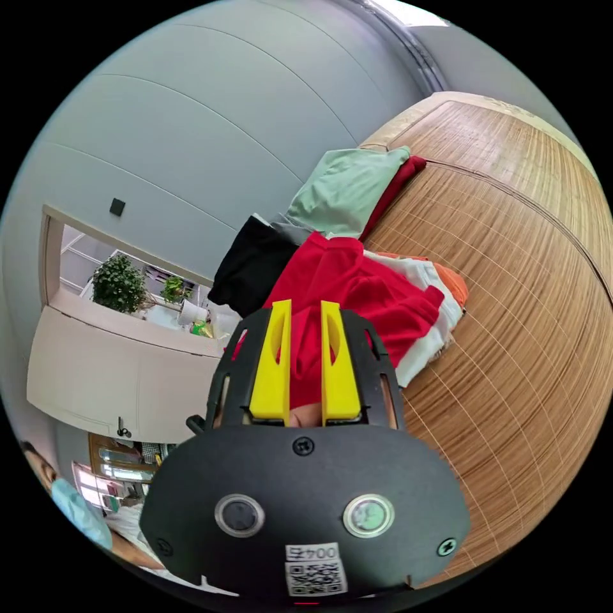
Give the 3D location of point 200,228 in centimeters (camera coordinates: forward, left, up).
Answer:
(94.7, 68.5, 52.1)

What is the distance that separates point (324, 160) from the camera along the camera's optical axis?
45.7cm

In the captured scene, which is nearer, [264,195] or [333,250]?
[333,250]

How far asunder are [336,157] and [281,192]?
72.1 centimetres

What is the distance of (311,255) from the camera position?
0.317 meters

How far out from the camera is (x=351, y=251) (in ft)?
0.888

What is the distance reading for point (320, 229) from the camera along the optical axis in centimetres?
45.1

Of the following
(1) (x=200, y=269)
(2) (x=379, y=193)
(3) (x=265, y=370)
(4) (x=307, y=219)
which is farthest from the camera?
(1) (x=200, y=269)

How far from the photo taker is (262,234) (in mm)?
447

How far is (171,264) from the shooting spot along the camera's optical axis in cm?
100.1

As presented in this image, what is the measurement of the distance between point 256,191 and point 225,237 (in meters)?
0.368

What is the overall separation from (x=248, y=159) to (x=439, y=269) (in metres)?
1.138

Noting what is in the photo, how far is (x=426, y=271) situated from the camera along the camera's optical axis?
20.9 centimetres

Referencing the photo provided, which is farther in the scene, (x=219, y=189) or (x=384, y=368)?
(x=219, y=189)

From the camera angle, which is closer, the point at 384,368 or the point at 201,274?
the point at 384,368

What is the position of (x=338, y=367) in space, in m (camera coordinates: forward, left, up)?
(0.074, -0.013, -0.025)

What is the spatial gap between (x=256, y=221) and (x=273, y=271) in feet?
0.571

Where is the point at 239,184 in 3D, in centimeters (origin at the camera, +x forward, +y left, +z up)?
(87.7, 41.5, 76.3)

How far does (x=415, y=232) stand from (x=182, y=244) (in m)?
1.258

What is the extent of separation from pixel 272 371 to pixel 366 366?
4.2 cm

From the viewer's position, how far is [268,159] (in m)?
0.844

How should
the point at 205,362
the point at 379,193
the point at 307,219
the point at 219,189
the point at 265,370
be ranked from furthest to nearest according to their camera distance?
the point at 205,362 > the point at 219,189 > the point at 307,219 > the point at 379,193 > the point at 265,370

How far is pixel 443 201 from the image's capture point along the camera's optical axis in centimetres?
29.2
